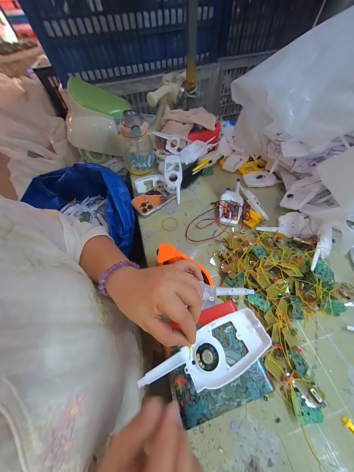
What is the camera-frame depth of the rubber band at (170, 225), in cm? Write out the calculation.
Opposite edges: (161, 224), (178, 224)
Physical size across the line of sight: about 4.9 cm
Apparent size = 178 - 161 = 17 px
Focal length: about 150 px
Depth = focal length * physical size / apparent size = 150 * 4.9 / 17 = 43.2 cm
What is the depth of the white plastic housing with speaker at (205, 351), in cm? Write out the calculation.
Opposite edges: (138, 386), (271, 340)
Physical size across the line of sight: about 17.8 cm
Apparent size = sqrt((271 - 138)^2 + (386 - 340)^2) = 141 px
Depth = focal length * physical size / apparent size = 150 * 17.8 / 141 = 18.9 cm
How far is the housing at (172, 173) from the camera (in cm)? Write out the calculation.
Opposite edges: (177, 155), (177, 204)
Physical size across the line of sight: about 16.0 cm
Apparent size = 204 - 155 = 49 px
Depth = focal length * physical size / apparent size = 150 * 16.0 / 49 = 49.0 cm
